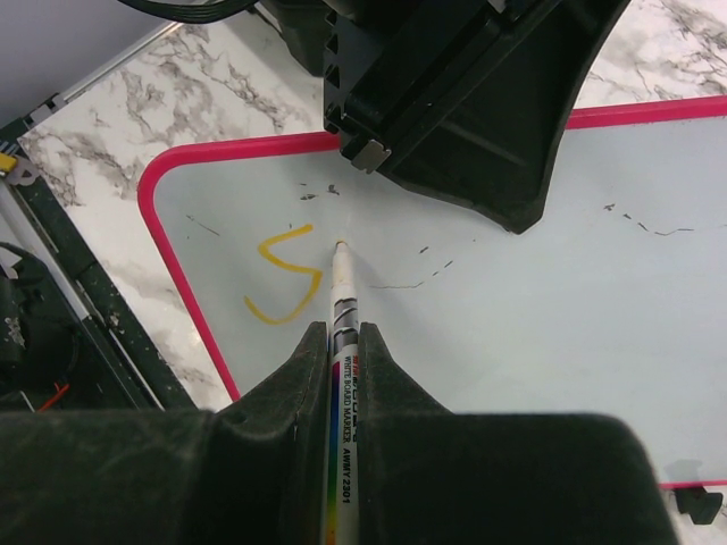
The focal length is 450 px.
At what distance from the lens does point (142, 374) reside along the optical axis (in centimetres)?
41.1

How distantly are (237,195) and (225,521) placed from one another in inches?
5.94

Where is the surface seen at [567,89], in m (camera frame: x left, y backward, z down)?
(-0.057, -0.125, -0.053)

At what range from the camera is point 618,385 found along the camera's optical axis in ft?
0.836

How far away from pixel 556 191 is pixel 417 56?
0.321 feet

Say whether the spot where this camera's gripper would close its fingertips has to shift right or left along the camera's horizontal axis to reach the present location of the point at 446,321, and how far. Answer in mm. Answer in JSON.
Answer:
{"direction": "right", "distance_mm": 45}

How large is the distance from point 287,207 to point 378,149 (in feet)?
0.242

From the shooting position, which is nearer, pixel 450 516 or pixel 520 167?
pixel 450 516

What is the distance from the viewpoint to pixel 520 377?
247 mm

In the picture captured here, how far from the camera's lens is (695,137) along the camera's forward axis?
0.159 metres

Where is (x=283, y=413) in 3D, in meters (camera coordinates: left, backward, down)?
(0.014, -0.076, 0.024)

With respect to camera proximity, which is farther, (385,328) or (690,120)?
(385,328)

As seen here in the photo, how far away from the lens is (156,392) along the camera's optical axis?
40.5 cm

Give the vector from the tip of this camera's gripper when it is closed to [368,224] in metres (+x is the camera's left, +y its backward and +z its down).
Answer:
(-0.007, -0.032, -0.040)

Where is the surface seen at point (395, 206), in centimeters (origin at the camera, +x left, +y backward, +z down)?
(-1.1, -17.5, -2.7)

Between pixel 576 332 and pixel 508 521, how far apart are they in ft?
0.715

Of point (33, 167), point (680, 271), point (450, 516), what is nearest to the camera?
point (450, 516)

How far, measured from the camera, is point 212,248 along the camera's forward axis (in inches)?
7.30

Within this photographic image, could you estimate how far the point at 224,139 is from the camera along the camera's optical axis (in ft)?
1.504

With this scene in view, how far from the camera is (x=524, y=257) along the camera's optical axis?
0.634ft

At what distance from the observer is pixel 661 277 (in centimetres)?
20.2

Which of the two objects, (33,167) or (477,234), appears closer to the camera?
(477,234)

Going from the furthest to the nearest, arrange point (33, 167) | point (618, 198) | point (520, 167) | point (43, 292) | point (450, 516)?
1. point (33, 167)
2. point (43, 292)
3. point (618, 198)
4. point (520, 167)
5. point (450, 516)

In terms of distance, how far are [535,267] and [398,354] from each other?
0.082 meters

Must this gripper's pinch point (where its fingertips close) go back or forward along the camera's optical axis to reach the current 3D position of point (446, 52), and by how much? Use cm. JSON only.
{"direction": "back", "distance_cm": 4.6}

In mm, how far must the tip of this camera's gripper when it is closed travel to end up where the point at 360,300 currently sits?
59

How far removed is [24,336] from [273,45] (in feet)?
1.211
